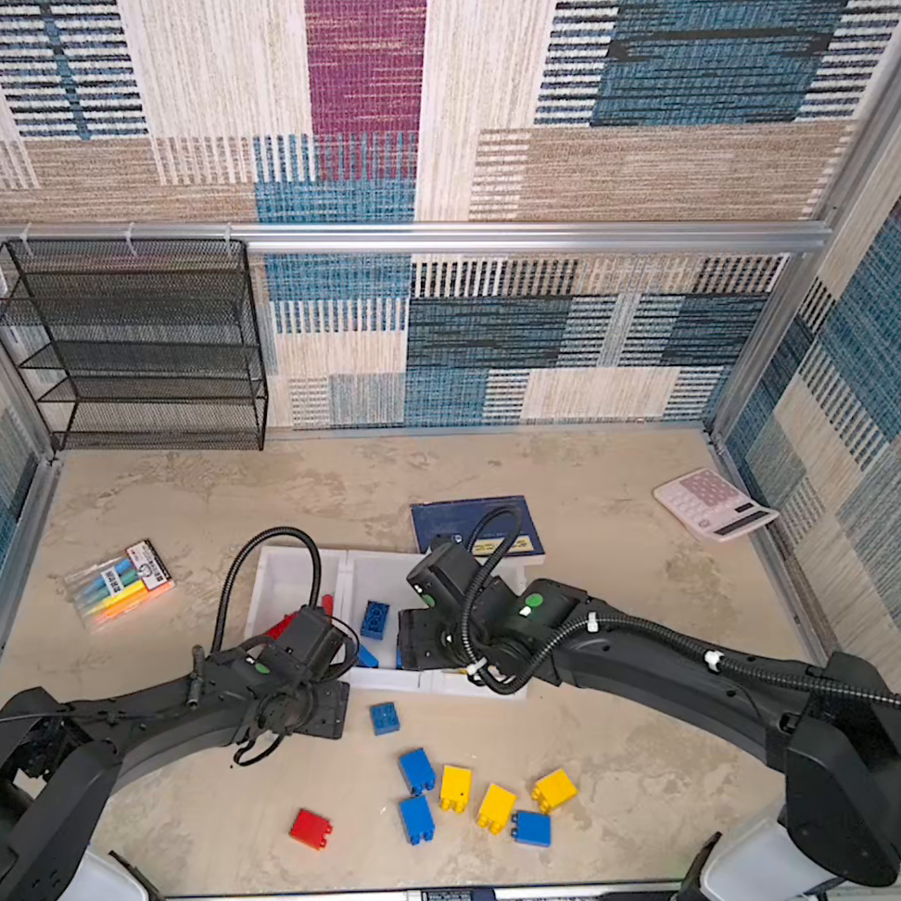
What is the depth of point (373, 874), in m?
0.793
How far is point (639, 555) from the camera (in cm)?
106.3
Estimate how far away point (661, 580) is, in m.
1.034
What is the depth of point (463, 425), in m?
1.266
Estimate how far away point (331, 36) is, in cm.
78.0
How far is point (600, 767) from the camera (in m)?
0.868
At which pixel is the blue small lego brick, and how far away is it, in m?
(385, 716), 0.893 m
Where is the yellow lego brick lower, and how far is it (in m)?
(497, 806), 0.815 m
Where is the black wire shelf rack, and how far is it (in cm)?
(113, 342), 111.2 cm
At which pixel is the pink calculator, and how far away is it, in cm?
(722, 511), 108.8 cm
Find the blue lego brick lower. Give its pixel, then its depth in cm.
(419, 825), 80.4 cm
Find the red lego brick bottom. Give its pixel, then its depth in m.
(306, 825), 0.819 m
